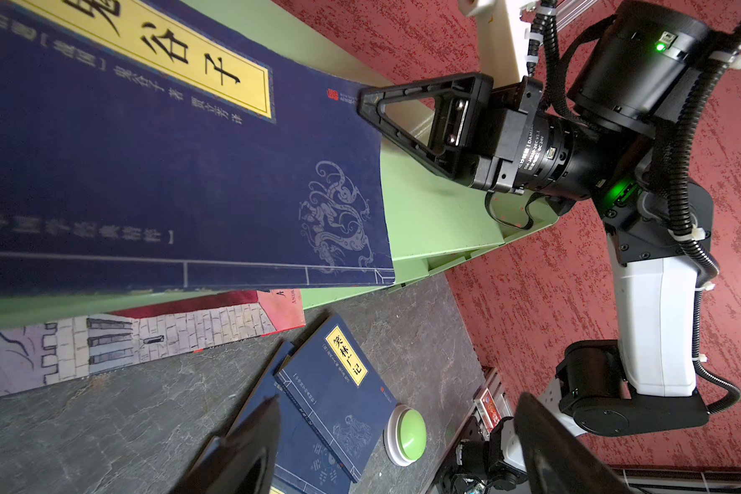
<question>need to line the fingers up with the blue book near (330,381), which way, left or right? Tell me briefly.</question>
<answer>Left, I think.</answer>
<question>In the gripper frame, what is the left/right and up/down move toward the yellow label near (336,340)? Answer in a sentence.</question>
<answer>The gripper should go 99 mm to the left and 237 mm down.</answer>
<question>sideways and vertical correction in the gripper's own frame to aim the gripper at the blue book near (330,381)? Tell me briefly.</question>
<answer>It's 101 mm to the left and 265 mm down.</answer>
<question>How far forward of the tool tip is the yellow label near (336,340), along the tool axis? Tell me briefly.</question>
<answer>About 278 mm.</answer>
